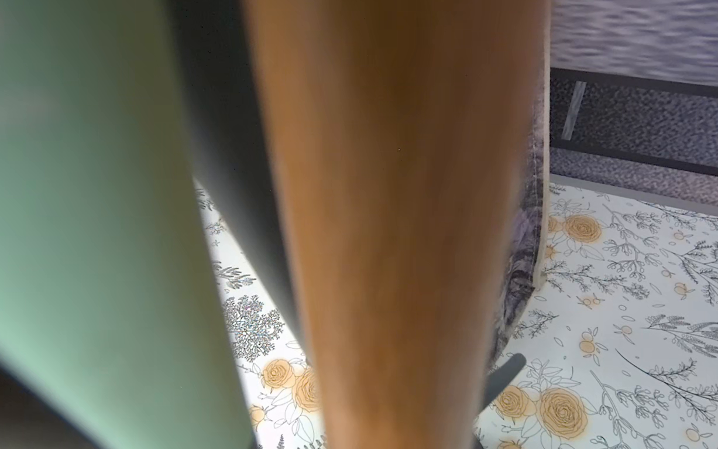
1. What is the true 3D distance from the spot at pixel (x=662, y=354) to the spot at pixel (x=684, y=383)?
~2.7 cm
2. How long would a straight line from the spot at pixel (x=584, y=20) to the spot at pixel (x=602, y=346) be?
Close to 31.0 cm.
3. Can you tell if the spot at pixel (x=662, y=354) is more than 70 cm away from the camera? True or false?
false
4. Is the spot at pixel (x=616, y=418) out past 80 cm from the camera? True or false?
false
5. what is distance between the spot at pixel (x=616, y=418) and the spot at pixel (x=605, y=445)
I get 2.5 cm.
